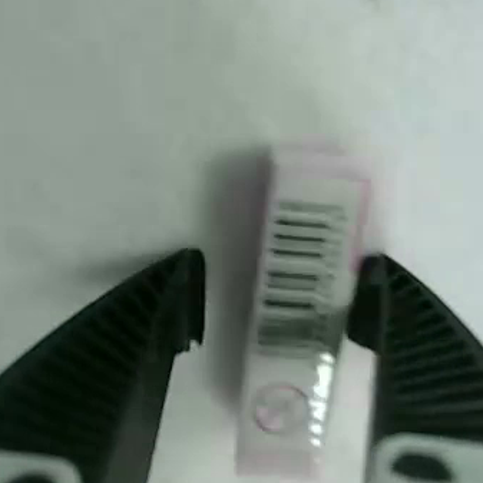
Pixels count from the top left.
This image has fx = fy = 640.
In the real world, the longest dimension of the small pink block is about 7 cm.
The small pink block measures 2 cm across.
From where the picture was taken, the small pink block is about 13 cm away.
